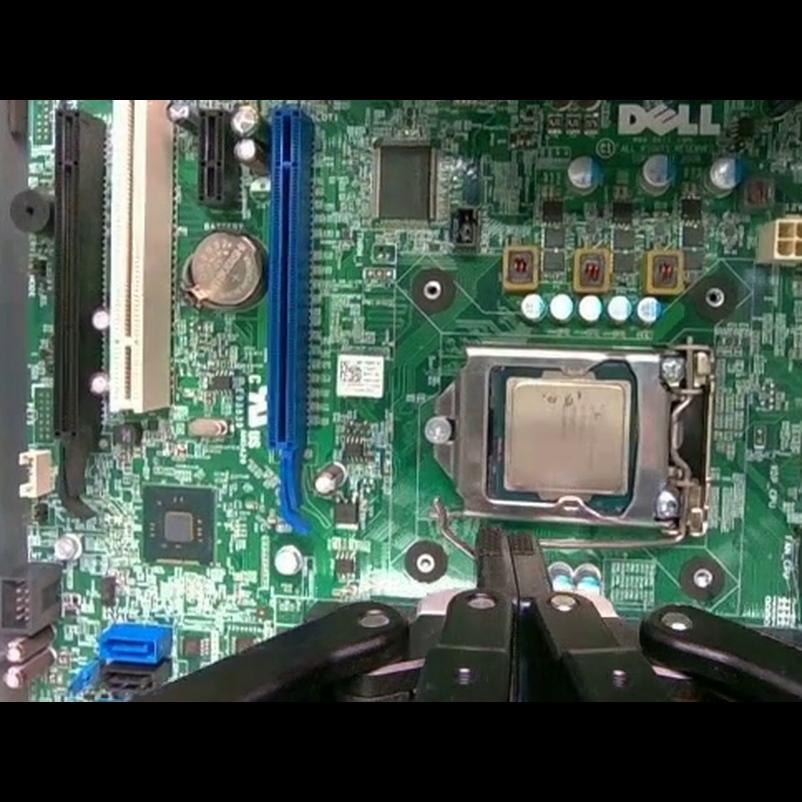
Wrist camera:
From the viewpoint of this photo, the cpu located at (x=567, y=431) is 174 mm away.
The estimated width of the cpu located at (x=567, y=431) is 32 mm.
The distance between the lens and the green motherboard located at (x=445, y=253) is 181 mm.
